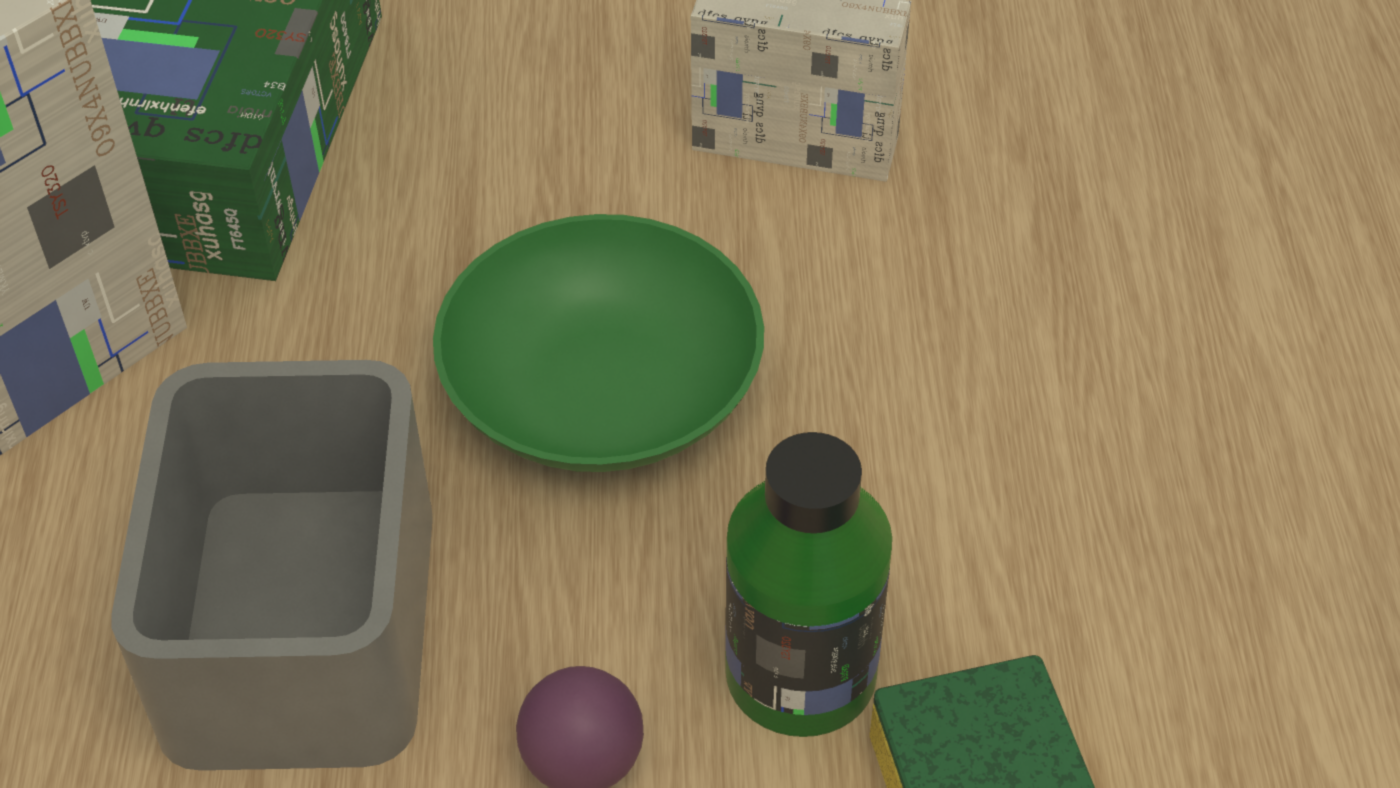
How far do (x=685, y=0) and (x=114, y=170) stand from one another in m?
0.310

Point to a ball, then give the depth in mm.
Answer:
(579, 729), 675 mm

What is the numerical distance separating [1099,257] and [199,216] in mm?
368

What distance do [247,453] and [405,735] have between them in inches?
4.98

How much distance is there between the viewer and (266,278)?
0.854 m

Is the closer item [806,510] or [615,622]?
[806,510]

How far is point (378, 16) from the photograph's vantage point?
95.4 cm

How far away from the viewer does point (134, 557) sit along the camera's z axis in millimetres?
681

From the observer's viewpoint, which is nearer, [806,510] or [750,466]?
[806,510]

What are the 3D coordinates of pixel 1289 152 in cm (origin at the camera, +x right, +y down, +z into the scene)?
(25.6, -10.5, 90.1)

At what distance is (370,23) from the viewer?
943 millimetres

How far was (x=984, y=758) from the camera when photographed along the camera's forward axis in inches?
26.75

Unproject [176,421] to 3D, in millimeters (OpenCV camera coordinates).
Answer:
(-184, 10, 729)

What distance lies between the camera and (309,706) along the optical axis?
680 mm

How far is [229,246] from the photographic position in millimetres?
842

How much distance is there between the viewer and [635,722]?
2.255 feet

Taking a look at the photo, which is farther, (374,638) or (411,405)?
(411,405)

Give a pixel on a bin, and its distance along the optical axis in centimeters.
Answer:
(278, 562), 76.2 centimeters

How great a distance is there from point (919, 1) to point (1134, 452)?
10.77 inches
